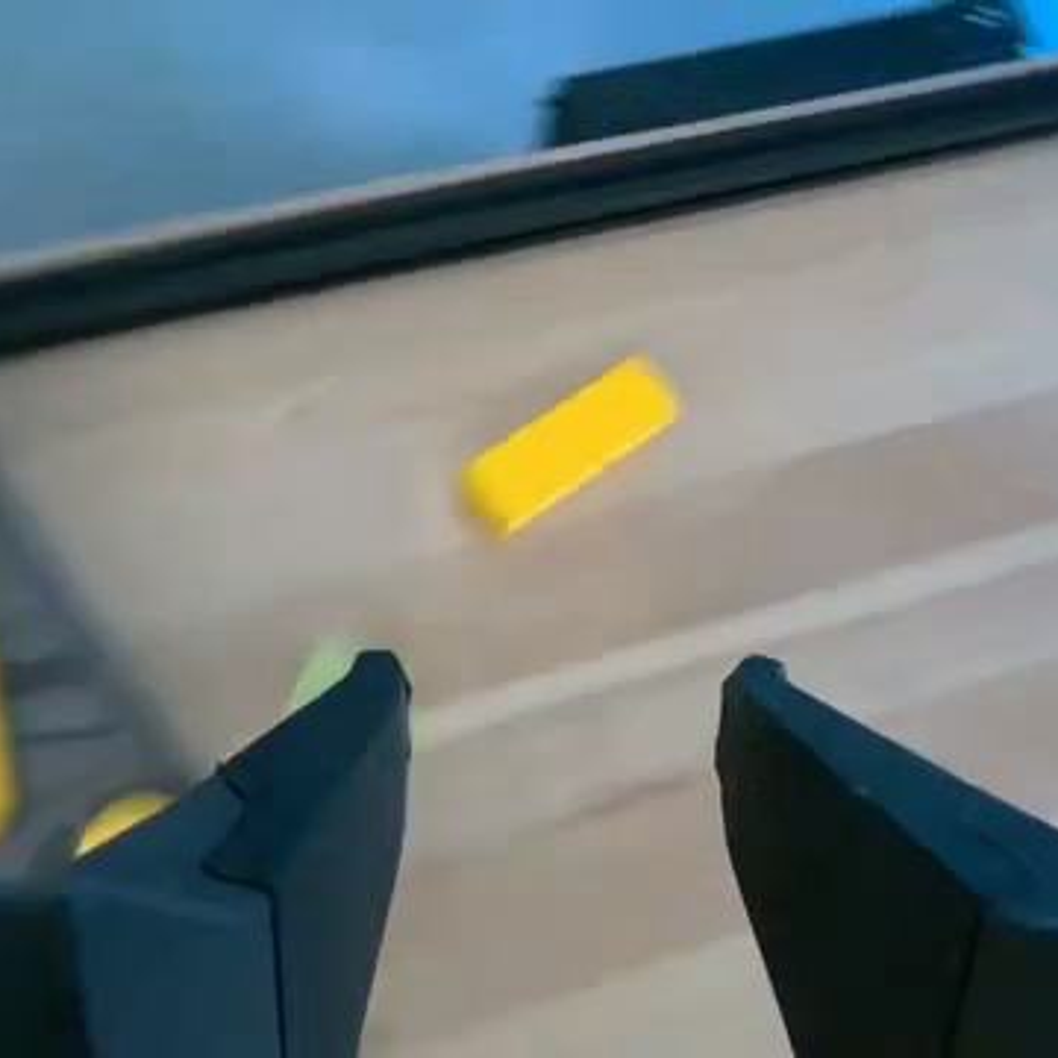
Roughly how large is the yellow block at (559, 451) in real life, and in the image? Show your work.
True size: about 8.3 cm
Endpoints: (469, 512), (669, 379)
Size in pixels = sqrt((669 - 469)^2 + (512 - 379)^2) = 240 px
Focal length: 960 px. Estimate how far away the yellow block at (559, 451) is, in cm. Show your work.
Distance from the camera = focal length * true size / size in pixels = 960 * 8.3 / 240 = 33.2 cm
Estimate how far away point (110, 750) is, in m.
0.283
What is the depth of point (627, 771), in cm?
30.2
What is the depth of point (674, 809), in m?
0.301
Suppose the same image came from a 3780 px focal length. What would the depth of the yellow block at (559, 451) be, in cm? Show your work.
Distance from the camera = focal length * true size / size in pixels = 3780 * 8.3 / 240 = 130.7 cm
